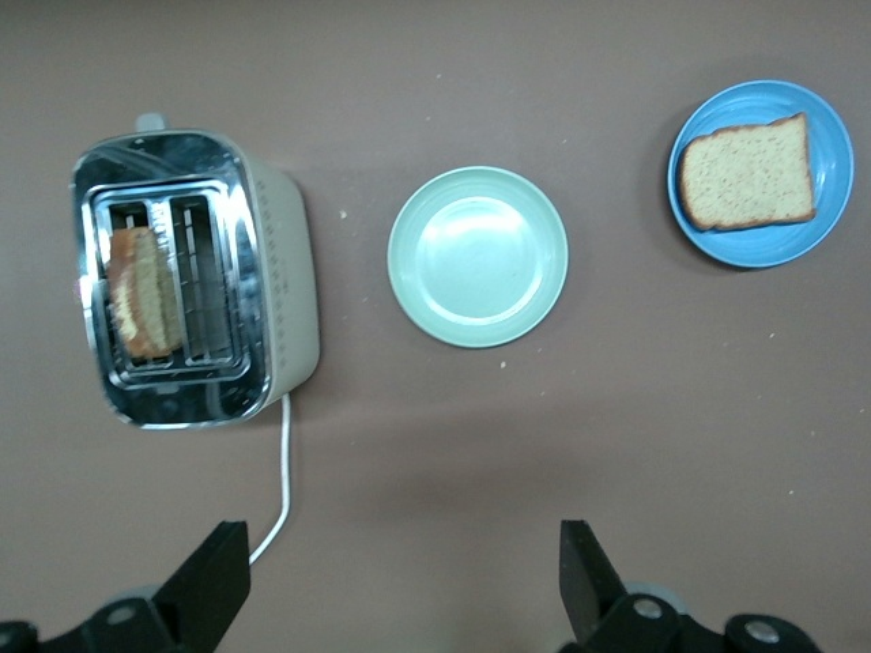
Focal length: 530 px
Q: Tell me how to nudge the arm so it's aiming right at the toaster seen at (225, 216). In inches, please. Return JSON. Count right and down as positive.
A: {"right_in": -6.5, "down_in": -5.2}
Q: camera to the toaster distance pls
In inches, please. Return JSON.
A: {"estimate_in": 16.9}
